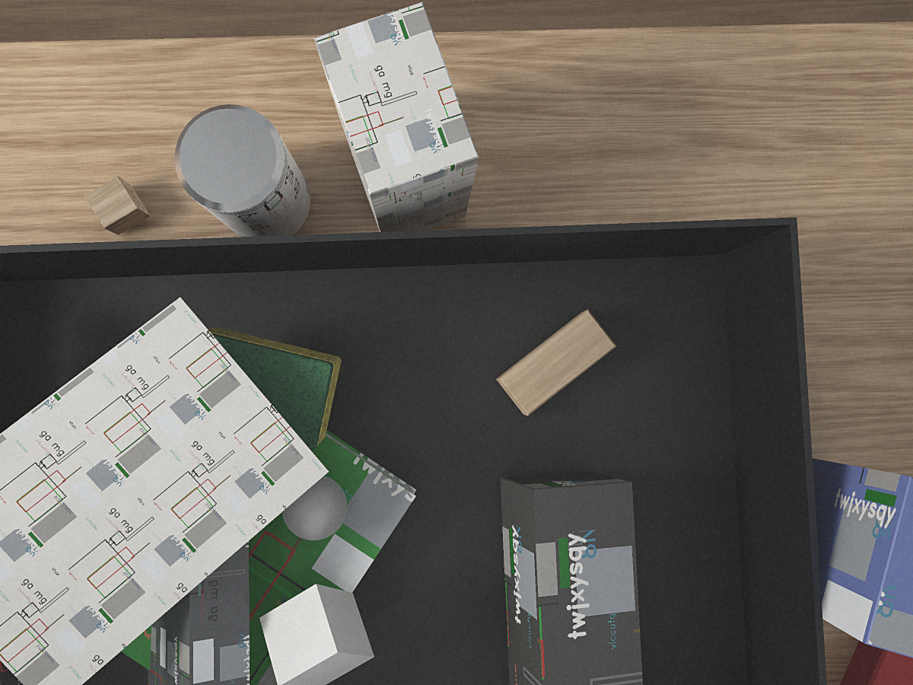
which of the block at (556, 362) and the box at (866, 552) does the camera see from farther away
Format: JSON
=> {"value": "block"}
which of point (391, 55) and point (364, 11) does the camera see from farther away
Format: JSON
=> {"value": "point (364, 11)"}
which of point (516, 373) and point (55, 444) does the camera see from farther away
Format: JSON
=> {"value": "point (516, 373)"}
